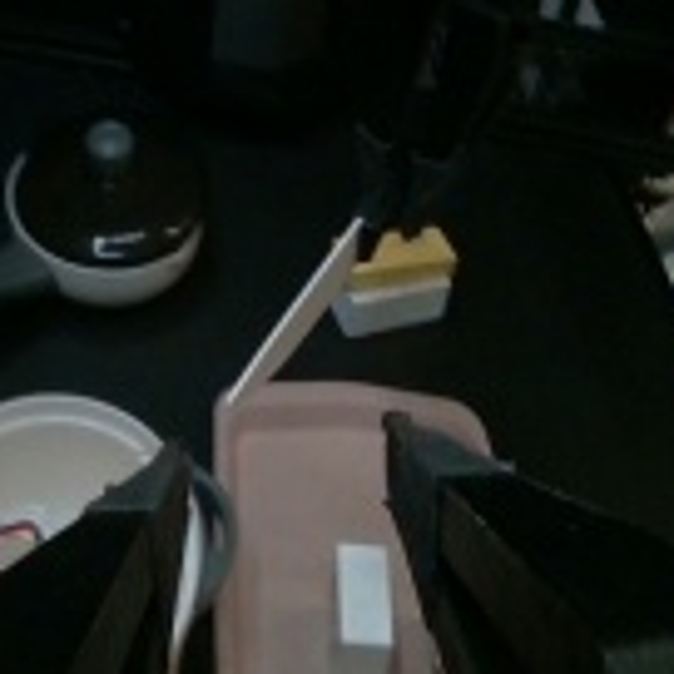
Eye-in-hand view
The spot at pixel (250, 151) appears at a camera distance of 604 mm.
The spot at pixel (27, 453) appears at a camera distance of 336 mm.
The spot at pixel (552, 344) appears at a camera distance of 540 mm.
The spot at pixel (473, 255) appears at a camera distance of 582 mm.
